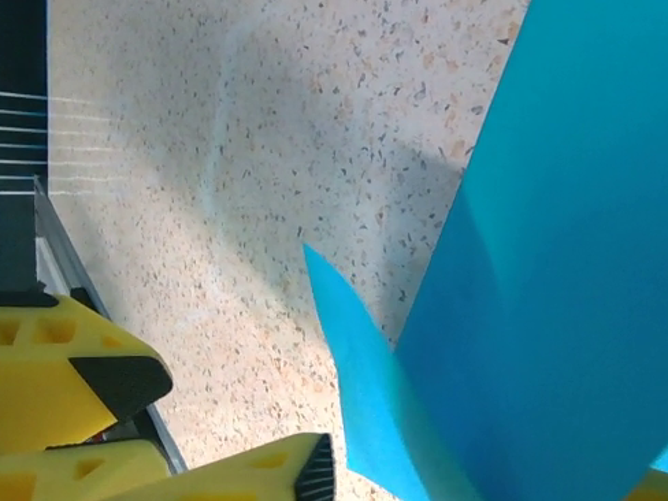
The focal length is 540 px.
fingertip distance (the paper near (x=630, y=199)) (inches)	2.4
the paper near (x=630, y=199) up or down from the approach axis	up
